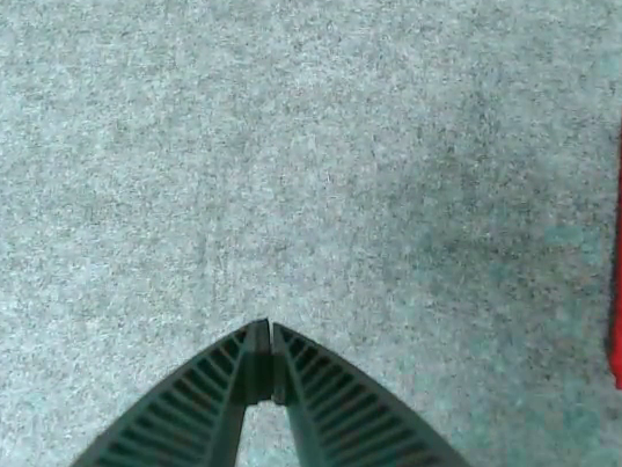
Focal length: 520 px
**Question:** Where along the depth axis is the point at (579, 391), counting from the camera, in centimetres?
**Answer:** 26.6cm

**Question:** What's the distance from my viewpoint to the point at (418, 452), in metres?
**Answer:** 0.084m

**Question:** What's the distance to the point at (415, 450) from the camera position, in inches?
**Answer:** 3.4in

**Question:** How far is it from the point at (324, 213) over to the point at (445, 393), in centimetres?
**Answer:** 11.3cm

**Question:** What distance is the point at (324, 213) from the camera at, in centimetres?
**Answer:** 28.8cm

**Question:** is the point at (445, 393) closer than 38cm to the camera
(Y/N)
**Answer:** Y

